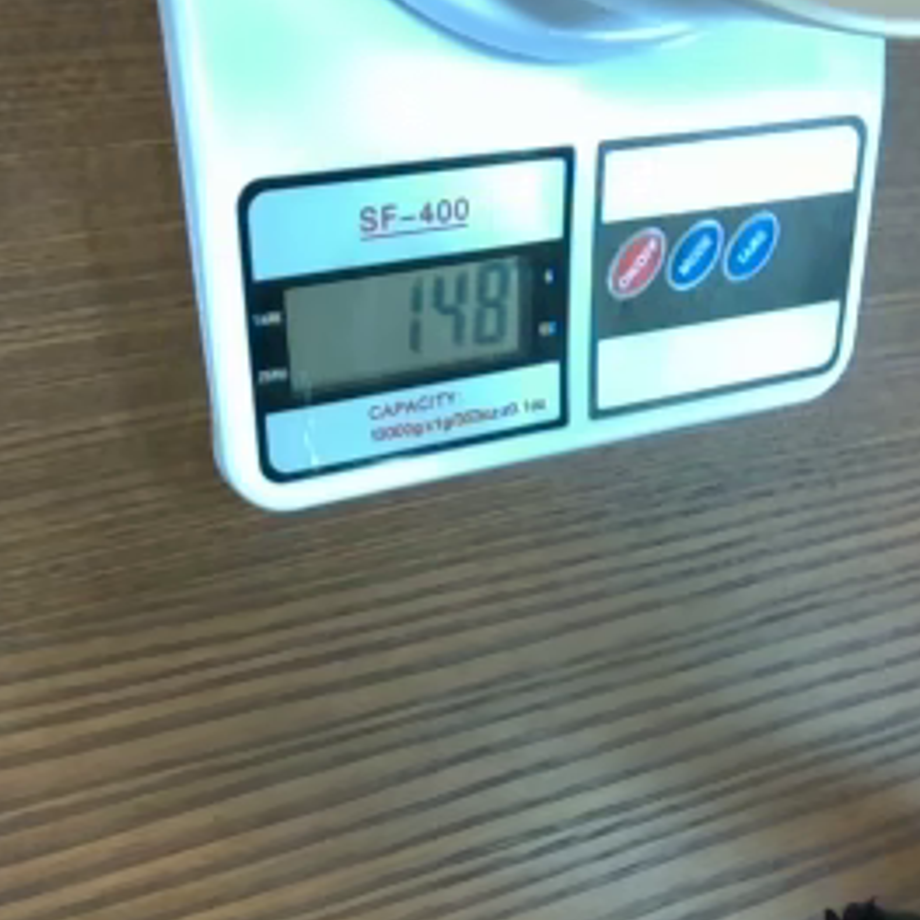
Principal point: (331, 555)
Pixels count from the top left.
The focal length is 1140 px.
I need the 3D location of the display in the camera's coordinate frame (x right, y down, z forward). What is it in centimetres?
(1.0, -4.3, 21.2)

